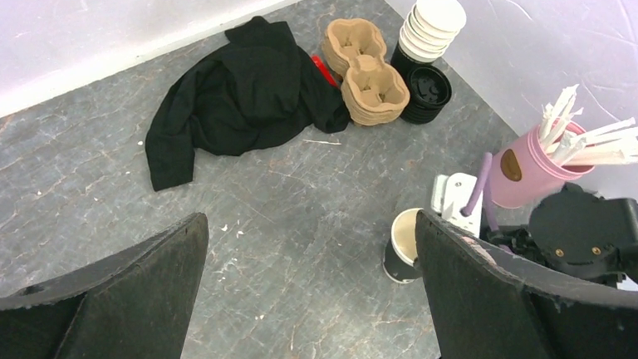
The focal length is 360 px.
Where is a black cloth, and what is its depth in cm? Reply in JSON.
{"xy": [253, 92], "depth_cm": 59.3}
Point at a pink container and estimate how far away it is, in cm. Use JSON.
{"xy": [527, 177], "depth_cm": 58.6}
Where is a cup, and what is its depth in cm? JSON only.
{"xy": [400, 248], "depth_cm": 47.5}
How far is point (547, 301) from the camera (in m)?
0.065
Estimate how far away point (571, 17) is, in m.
0.613
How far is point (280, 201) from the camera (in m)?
0.596
